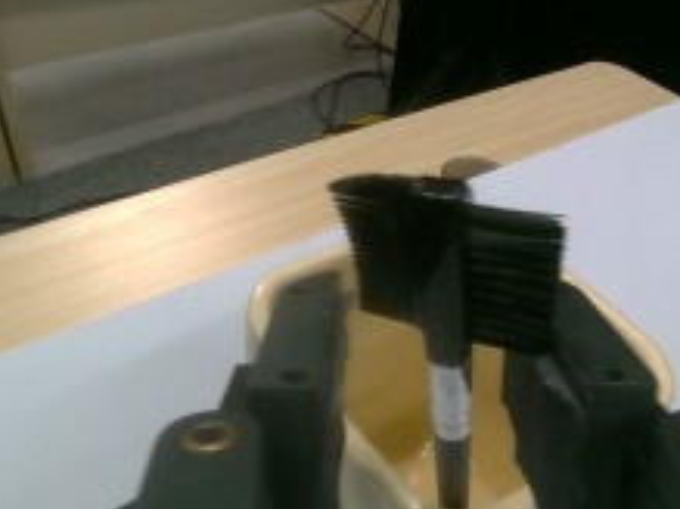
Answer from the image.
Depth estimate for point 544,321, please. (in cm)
Relative to the camera, point 544,321 sits at a depth of 8.5 centimeters.
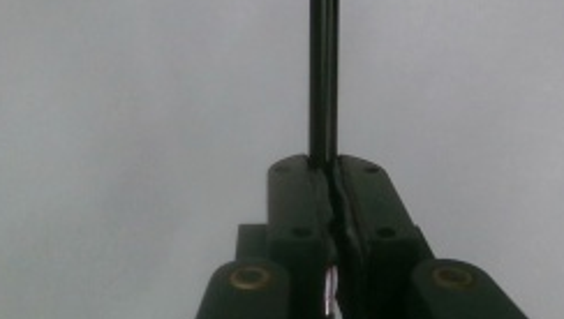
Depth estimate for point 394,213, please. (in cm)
Relative to the camera, point 394,213 sits at a depth of 8.5 centimeters.
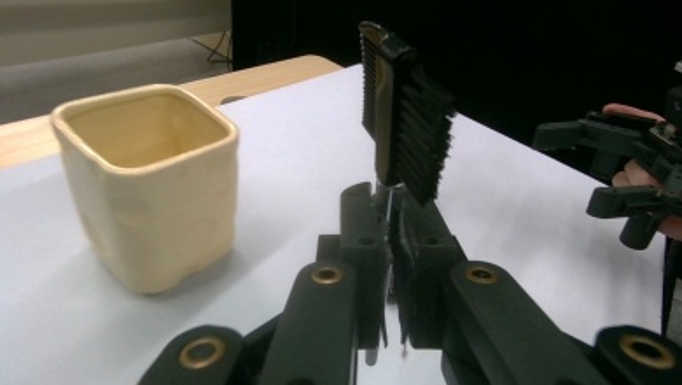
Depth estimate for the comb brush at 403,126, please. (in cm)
Relative to the camera, the comb brush at 403,126 sits at a depth of 7.9 centimeters.
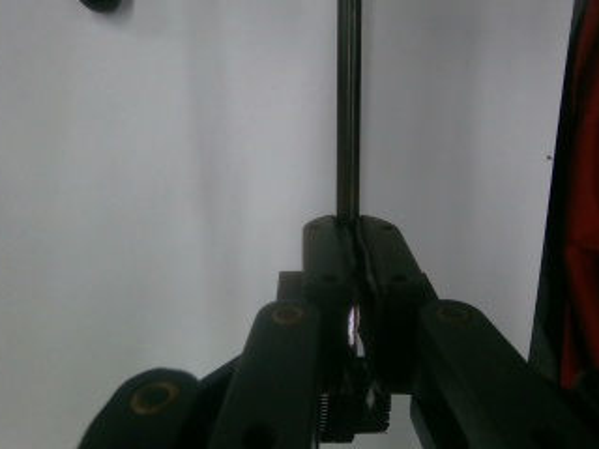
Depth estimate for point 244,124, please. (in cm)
Relative to the camera, point 244,124 sits at a depth of 16.3 centimeters.
